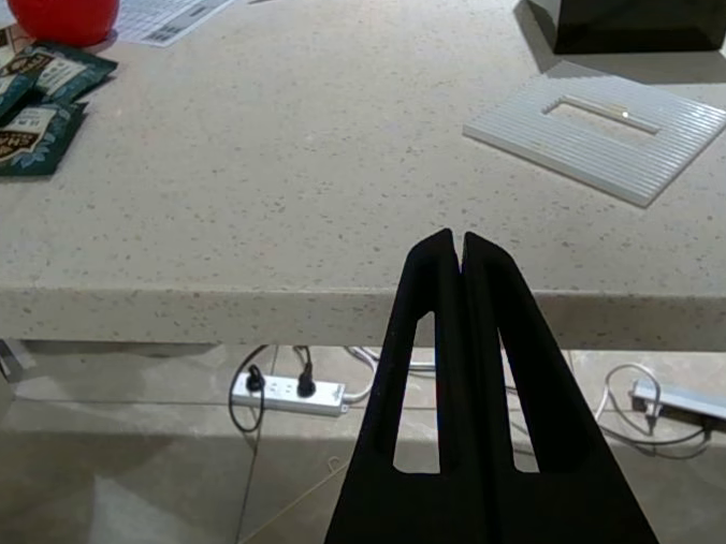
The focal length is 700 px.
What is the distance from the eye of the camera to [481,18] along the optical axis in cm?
59.6

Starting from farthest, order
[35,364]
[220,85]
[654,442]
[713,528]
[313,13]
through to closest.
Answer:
1. [35,364]
2. [654,442]
3. [713,528]
4. [313,13]
5. [220,85]

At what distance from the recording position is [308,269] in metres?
0.35

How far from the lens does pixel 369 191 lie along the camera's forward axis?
1.335ft

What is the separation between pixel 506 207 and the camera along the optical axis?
39.1cm

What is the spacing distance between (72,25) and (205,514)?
912 millimetres

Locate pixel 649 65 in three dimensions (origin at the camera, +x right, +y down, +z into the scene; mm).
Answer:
(219, -157, 522)

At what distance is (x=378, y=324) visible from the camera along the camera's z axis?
35.0cm

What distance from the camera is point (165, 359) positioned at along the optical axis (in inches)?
57.82

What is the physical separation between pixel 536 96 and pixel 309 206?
0.19m

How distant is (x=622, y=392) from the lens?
1.32 meters

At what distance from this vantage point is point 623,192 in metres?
0.39

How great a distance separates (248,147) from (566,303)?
0.23 metres

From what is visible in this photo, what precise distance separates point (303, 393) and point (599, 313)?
42.04 inches

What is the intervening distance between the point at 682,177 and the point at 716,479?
0.98 metres

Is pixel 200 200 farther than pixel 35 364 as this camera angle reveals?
No

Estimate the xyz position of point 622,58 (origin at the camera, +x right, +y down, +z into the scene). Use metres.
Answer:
(0.202, -0.165, 0.533)

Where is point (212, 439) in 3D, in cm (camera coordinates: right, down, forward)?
(-28.4, 32.0, 132.7)

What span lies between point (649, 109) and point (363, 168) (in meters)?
0.20

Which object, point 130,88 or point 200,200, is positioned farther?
point 130,88

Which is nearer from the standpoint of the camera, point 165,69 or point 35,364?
point 165,69

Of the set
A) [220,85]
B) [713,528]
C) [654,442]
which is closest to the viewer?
[220,85]

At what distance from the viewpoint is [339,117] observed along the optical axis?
0.47m
